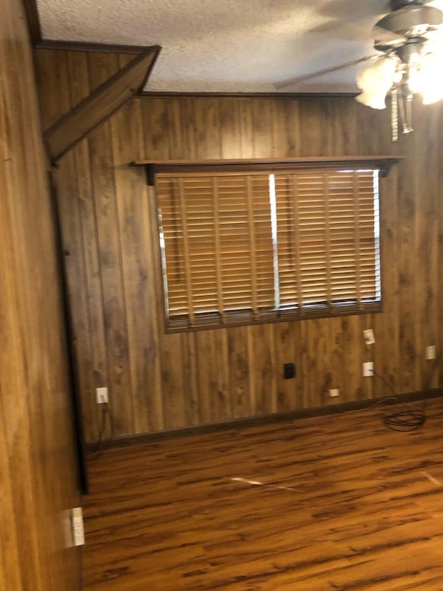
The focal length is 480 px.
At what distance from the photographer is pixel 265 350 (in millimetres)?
3726

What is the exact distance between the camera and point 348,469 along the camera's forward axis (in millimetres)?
2977

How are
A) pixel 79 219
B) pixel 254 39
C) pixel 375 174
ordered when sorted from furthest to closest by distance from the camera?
pixel 375 174
pixel 79 219
pixel 254 39

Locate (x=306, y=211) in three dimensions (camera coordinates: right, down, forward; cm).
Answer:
(66, -65, 373)

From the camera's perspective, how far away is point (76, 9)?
2.14 meters

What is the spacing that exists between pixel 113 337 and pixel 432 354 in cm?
269

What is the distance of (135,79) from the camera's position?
2.73m

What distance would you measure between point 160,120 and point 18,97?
2.24 m

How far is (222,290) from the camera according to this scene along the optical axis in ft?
11.8

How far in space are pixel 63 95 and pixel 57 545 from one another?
208 centimetres

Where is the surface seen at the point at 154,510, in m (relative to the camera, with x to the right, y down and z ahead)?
(-0.37, 1.18, 2.64)

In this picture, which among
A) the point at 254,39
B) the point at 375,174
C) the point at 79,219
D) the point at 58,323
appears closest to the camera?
the point at 58,323

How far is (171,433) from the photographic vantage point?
355 centimetres

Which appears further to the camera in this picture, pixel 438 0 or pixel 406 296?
pixel 406 296

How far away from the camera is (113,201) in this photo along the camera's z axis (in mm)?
3320

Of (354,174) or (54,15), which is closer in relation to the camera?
(54,15)

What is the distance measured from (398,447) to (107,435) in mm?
2031

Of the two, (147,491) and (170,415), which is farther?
(170,415)

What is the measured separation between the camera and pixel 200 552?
2.27 m

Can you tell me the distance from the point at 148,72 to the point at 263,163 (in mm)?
1106

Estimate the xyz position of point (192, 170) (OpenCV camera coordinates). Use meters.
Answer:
(-0.20, -0.89, 3.44)

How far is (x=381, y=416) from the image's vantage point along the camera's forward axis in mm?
3810

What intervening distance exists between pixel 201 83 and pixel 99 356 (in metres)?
1.99
